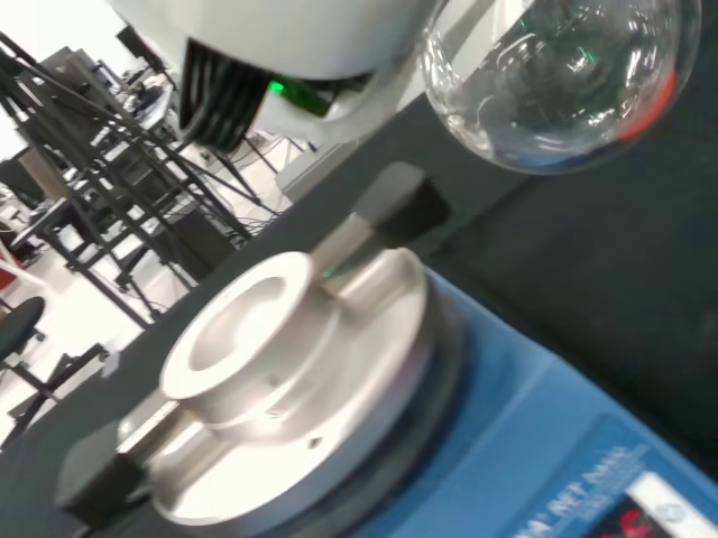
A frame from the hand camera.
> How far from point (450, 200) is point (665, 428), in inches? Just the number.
11.5
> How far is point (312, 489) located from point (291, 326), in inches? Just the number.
2.2
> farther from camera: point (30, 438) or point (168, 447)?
point (30, 438)
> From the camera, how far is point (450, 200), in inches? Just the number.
20.9
